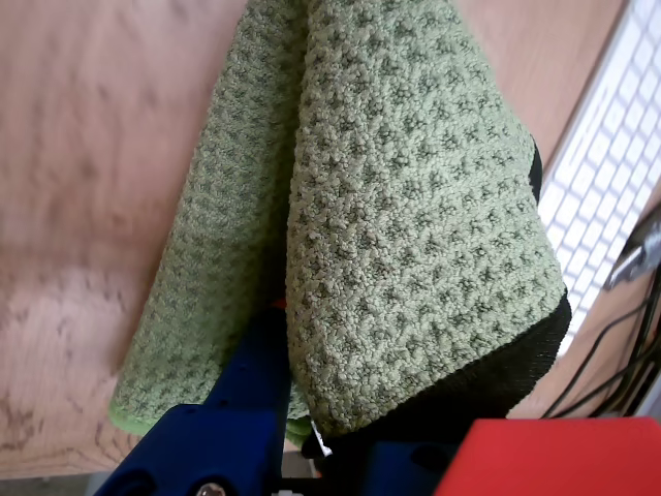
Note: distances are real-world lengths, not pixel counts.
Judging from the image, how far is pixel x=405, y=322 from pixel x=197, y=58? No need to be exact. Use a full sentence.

In the real scene, pixel x=405, y=322 and pixel x=197, y=58 are separated by 0.07 meters, point to point.

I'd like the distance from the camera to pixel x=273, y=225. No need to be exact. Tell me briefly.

The range from the camera to pixel x=273, y=225 is 0.14 meters.

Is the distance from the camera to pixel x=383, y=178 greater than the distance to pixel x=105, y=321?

nope

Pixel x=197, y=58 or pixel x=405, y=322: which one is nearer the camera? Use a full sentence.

Between pixel x=197, y=58 and pixel x=405, y=322, the one that comes first in depth is pixel x=405, y=322.

